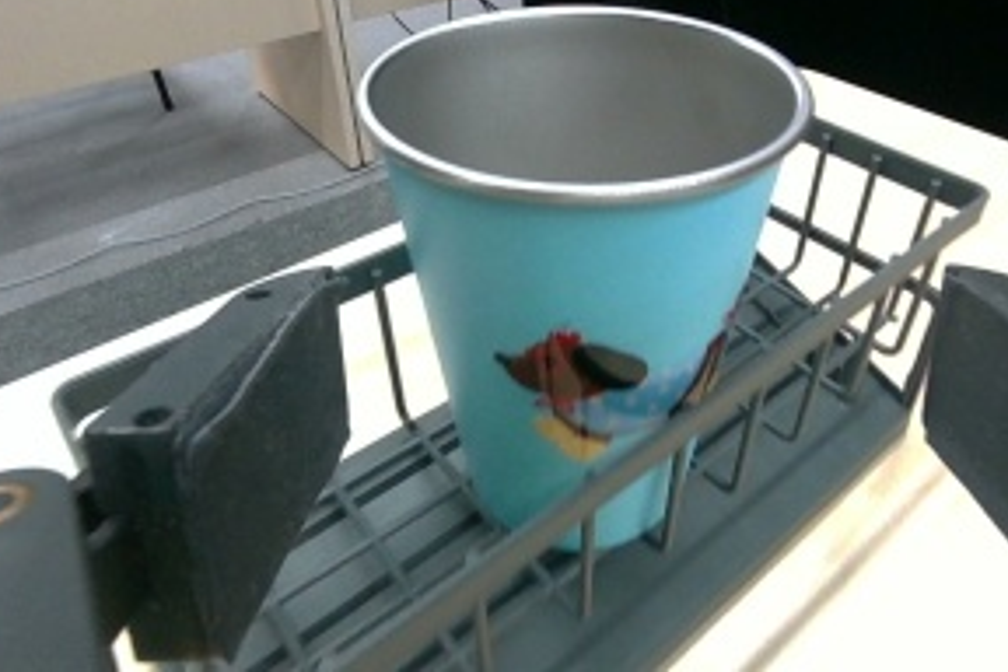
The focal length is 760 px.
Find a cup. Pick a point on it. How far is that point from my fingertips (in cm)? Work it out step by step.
Where the fingertips would meet: pixel (642, 303), depth ≈ 11.4 cm
Cup: pixel (589, 267), depth ≈ 12.8 cm
Ahead = object depth - fingertip depth = 12.8 - 11.4 = 1.4 cm
Right of the fingertips ≈ -0.8 cm
Down from the fingertips ≈ -0.5 cm
Straight-line distance = √(ahead² + right² + down²) = √(1.4² + (-0.8)² + (-0.5)²) = 1.7 cm
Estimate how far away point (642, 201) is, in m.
0.118
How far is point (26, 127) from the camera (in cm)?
186.6
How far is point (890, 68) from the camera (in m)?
1.016
